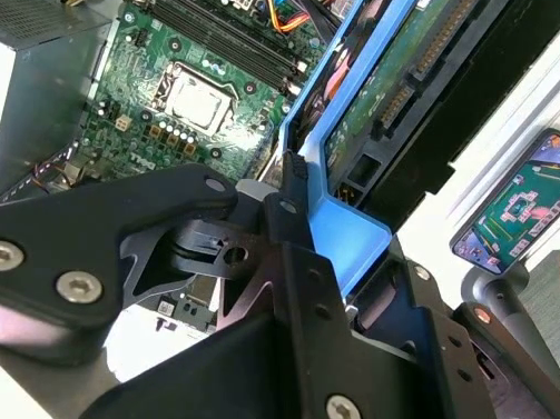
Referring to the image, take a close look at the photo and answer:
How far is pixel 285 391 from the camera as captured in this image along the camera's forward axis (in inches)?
2.59

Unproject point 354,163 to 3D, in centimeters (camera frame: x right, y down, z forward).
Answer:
(2.1, -1.3, 12.6)

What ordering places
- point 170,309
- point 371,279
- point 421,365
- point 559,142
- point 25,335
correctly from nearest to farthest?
point 25,335 < point 421,365 < point 371,279 < point 170,309 < point 559,142

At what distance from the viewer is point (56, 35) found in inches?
12.64

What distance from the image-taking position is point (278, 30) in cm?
36.1

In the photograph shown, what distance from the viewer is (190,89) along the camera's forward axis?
0.41m

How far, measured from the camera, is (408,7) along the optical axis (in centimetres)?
13.5

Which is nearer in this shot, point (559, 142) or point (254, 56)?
point (254, 56)

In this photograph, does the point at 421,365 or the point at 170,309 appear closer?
the point at 421,365

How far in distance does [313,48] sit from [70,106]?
0.742ft

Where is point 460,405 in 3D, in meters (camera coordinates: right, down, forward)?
(0.031, 0.034, 0.073)

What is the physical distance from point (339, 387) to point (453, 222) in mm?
462

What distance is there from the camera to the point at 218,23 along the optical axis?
383mm

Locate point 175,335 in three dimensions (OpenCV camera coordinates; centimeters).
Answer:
(-8.5, 10.2, 35.7)

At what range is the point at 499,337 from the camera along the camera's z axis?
108 millimetres

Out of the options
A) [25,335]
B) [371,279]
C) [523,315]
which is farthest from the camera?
[523,315]

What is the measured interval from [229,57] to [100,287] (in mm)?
361

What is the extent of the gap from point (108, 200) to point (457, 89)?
0.08 metres

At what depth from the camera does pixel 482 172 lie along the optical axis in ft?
1.50

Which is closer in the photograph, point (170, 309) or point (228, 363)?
point (228, 363)

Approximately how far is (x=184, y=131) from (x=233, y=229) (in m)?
0.35

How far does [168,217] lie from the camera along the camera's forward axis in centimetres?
9.2

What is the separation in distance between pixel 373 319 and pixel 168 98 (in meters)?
0.35
